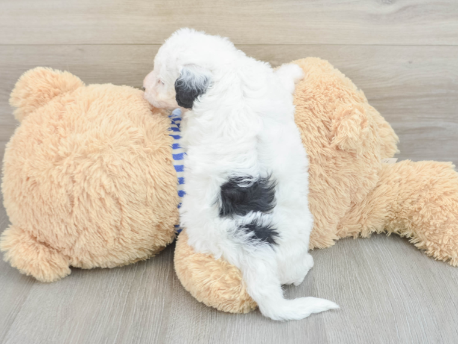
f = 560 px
Prompt: What width must the gripper clear to close on the white and black puppy seen at (x=240, y=164)?
Response: Somewhere near 4.6 in.

